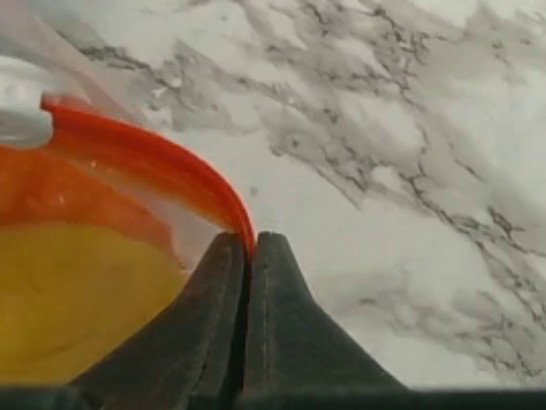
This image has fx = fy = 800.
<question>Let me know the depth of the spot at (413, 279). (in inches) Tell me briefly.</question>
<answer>13.4in, roughly.</answer>
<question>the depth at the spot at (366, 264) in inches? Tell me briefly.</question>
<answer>Somewhere near 13.5in.</answer>
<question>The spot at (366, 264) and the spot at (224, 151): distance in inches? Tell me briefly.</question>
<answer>They're about 3.2in apart.</answer>
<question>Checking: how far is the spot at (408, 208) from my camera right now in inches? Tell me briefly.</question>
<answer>Estimated at 13.8in.</answer>
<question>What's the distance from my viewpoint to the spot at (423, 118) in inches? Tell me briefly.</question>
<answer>14.3in.</answer>
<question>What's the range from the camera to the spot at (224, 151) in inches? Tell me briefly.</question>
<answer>I'd estimate 14.2in.</answer>
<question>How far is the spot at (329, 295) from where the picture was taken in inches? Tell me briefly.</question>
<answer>The spot at (329, 295) sits about 13.4in away.</answer>
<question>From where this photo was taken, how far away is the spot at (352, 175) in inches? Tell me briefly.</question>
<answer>Roughly 14.0in.</answer>
